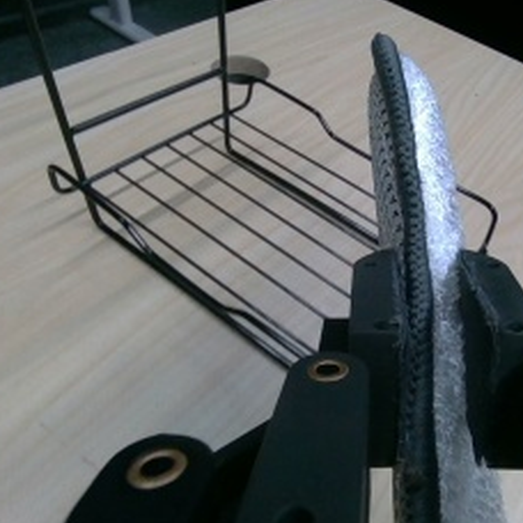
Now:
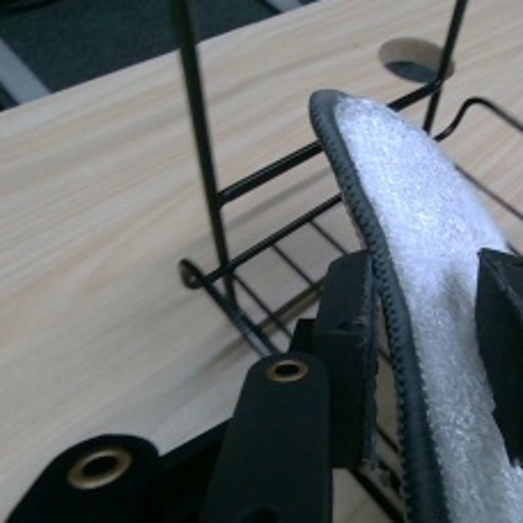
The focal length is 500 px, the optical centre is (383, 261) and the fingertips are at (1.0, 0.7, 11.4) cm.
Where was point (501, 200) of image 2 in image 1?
[296, 151]
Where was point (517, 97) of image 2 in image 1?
[315, 89]
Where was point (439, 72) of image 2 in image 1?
[221, 59]
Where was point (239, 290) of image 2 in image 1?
[99, 201]
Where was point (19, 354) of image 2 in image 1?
out of view
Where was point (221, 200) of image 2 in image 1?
[73, 133]
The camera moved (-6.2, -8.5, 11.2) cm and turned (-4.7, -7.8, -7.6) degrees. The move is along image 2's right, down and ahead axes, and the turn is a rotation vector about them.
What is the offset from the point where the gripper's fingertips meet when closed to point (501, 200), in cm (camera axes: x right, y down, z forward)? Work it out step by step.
In image 1: (296, 151)
Lens distortion: small
Without the rotation = (296, 151) rotated by (4.7, 7.8, 7.6) degrees = (382, 103)
Shift in x = 382 - 501 = -119 px
Pixels from centre = 382 - 383 = -1 px
Depth = (focal length * move right - pixels from centre * move ahead) / shift = (500 * (-6.2) - (-1) * 11.2) / (-119) = (-3100 - (-11.2)) / (-119) = -3088.8 / (-119) = 26.0 cm
Right of the camera = (x - centre x) * depth / focal length = (501 - 383) * 26.0 / 500 = 6.1 cm
Down from the camera = (y - centre y) * depth / focal length = (200 - 261) * 26.0 / 500 = -3.2 cm
Offset = (right, down, depth) - fingertips = (6.1, -3.2, 26.0) - (1.0, 0.7, 11.4) = (5.1, -3.9, 14.6) cm
Is that point where the fingertips would close? no
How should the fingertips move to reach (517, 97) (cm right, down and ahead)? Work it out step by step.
In image 1: (315, 89)
Lens distortion: small
Without the rotation = (315, 89) rotated by (4.7, 7.8, 7.6) degrees = (409, 40)
Shift in x = 409 - 517 = -108 px
Pixels from centre = 409 - 383 = 26 px
Depth = (focal length * move right - pixels from centre * move ahead) / shift = (500 * (-6.2) - 26 * 11.2) / (-108) = (-3100 - 291.2) / (-108) = -3391.2 / (-108) = 31.4 cm
Right of the camera = (x - centre x) * depth / focal length = (517 - 383) * 31.4 / 500 = 8.4 cm
Down from the camera = (y - centre y) * depth / focal length = (97 - 261) * 31.4 / 500 = -10.3 cm
Offset = (right, down, depth) - fingertips = (8.4, -10.3, 31.4) - (1.0, 0.7, 11.4) = (7.4, -11.0, 20.0) cm
Is that point where the fingertips would close? no
